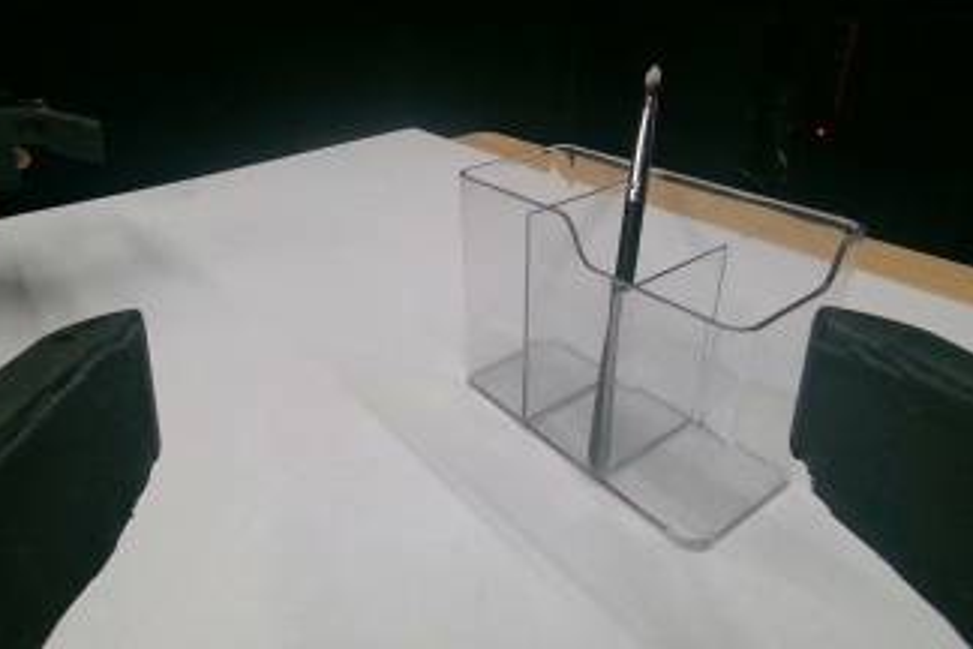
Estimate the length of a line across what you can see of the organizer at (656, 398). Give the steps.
Physical span ≈ 11.9 cm
Edge pixels: (588, 472), (670, 171)
Apparent span = sqrt((670 - 588)^2 + (472 - 171)^2) = 312 px
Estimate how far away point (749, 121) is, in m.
1.482
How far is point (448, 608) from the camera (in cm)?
20.5
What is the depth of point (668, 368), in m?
0.198
